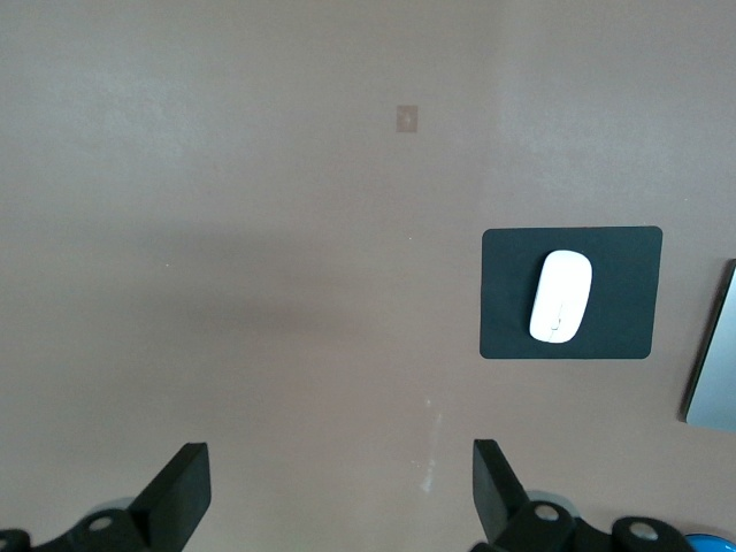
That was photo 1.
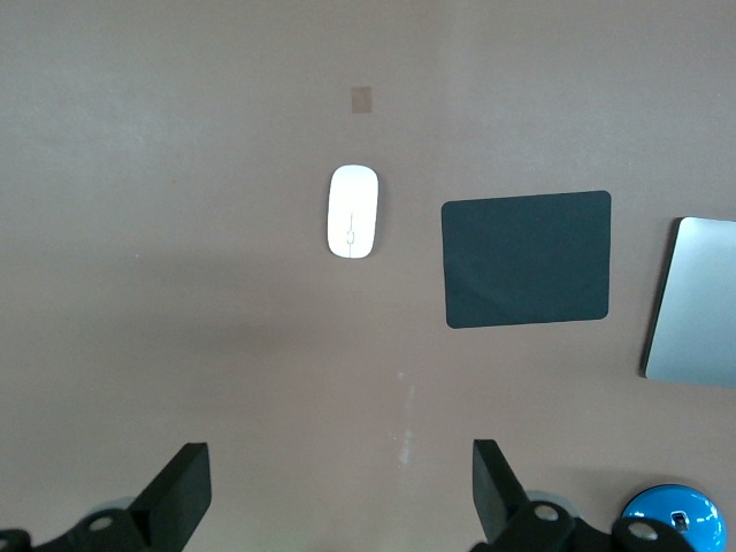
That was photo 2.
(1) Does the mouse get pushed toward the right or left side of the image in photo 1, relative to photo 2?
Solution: Right.
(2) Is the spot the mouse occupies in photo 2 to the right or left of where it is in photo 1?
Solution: Left.
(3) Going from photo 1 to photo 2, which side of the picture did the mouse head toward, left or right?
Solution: Left.
